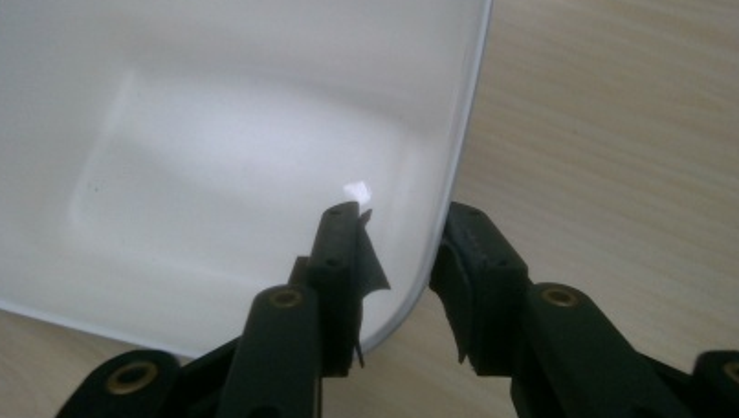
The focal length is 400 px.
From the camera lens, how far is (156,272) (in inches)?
9.61

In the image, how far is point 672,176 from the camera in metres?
0.246

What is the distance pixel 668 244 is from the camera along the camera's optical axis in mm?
236

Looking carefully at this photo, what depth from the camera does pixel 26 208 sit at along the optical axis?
0.236 metres

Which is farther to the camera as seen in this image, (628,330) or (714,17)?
(714,17)

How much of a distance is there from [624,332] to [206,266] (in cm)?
24.7

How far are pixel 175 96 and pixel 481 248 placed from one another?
0.256 metres

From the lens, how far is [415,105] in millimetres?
244

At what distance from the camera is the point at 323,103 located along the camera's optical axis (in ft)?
0.845

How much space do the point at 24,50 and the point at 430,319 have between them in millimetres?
276

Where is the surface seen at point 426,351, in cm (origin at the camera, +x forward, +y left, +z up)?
(23.0, -3.3, -8.2)

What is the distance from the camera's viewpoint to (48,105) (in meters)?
0.237

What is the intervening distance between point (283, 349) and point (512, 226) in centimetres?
21.4

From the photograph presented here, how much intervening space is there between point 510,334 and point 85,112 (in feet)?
0.955

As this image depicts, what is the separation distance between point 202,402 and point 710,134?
31.5 cm

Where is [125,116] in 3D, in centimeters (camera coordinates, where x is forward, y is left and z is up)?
(26.6, 16.5, 6.3)

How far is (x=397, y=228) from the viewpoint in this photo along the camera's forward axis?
0.242 meters

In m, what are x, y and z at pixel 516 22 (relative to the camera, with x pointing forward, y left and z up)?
(0.284, -0.105, 0.133)

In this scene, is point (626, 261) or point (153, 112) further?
point (153, 112)

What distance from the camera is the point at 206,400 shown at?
0.200 ft
